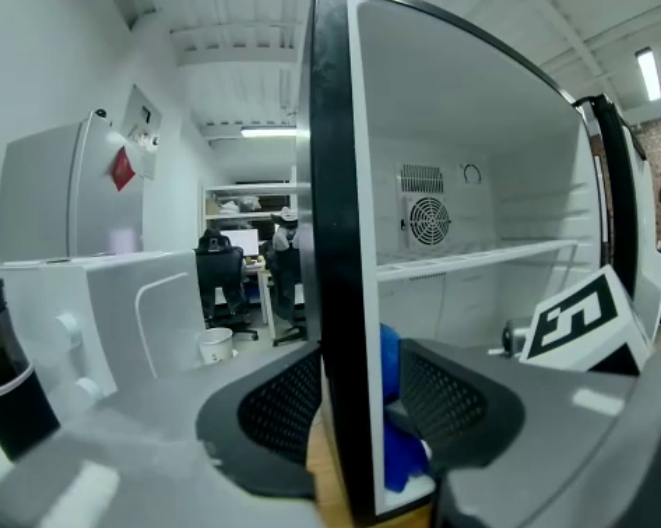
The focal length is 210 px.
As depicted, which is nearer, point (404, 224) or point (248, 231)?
point (404, 224)

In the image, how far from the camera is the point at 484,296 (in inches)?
14.56

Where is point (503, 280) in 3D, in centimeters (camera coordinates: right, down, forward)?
(34.8, 4.3, 34.8)

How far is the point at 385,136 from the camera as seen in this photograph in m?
0.29

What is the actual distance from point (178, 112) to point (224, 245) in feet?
4.93

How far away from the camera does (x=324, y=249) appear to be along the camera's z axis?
9.9cm

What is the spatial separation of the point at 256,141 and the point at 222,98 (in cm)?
108.9

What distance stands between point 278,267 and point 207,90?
8.010 ft

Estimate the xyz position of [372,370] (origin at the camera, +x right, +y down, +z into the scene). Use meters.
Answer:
(0.020, 0.054, 0.100)

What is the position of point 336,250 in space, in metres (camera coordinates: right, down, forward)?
(0.003, -0.006, 0.099)

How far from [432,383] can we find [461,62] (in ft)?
0.83

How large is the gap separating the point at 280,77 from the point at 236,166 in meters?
1.86

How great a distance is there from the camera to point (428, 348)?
7.9cm

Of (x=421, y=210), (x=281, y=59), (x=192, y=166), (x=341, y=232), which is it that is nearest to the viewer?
(x=341, y=232)

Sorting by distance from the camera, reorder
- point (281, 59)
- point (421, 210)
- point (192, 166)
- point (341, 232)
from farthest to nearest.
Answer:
point (192, 166)
point (281, 59)
point (421, 210)
point (341, 232)

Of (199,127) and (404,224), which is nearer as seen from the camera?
(404,224)

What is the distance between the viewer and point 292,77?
6.245 feet

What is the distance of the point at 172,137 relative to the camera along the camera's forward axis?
166.1cm

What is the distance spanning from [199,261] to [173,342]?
1.90m

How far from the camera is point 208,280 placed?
1.98 meters

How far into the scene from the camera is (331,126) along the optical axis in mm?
86

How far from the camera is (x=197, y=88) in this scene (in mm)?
1888

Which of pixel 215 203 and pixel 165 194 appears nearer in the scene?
pixel 165 194
